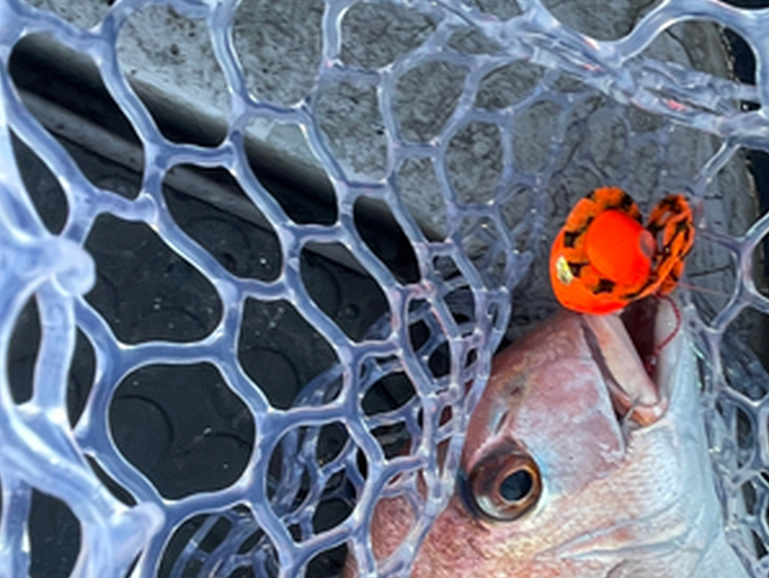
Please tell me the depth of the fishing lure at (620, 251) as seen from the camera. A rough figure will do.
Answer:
38 centimeters
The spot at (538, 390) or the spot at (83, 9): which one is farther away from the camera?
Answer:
the spot at (83, 9)
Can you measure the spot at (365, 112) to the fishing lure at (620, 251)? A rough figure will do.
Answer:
15 centimeters
